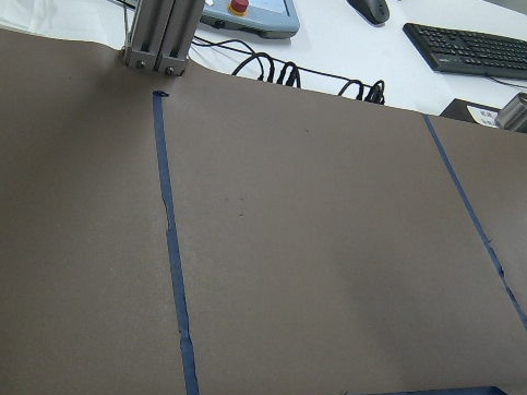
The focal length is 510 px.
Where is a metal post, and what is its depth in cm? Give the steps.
Location: (160, 20)
Opposite edges: (135, 9), (196, 26)
Apparent span = √((196 − 135)² + (26 − 9)²) = 63 px
Real span ≈ 6.4 cm
Distance = focal length × real span / apparent span = 510 × 6.4 / 63 = 51.8 cm
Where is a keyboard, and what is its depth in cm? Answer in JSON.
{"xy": [474, 47], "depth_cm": 114.0}
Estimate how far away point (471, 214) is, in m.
0.635
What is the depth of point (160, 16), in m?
0.510
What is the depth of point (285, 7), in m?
0.916
